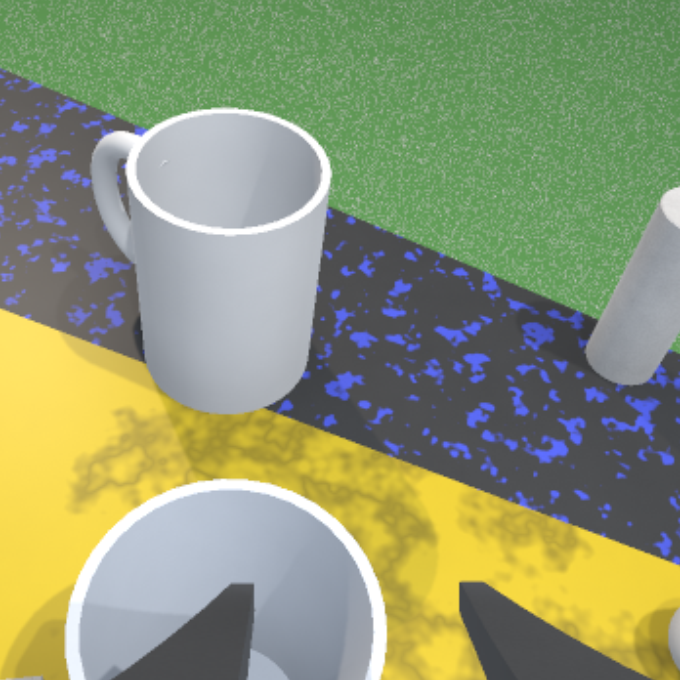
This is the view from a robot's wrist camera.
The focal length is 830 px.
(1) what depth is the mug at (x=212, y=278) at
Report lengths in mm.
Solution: 264 millimetres
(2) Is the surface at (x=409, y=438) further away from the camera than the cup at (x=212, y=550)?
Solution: yes
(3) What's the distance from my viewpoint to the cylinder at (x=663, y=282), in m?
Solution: 0.310 metres
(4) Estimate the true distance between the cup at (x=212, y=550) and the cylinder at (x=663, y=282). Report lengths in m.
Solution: 0.191 metres
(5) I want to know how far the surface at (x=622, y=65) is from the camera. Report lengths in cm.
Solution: 224.6 centimetres
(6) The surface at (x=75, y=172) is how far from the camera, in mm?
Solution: 405 millimetres
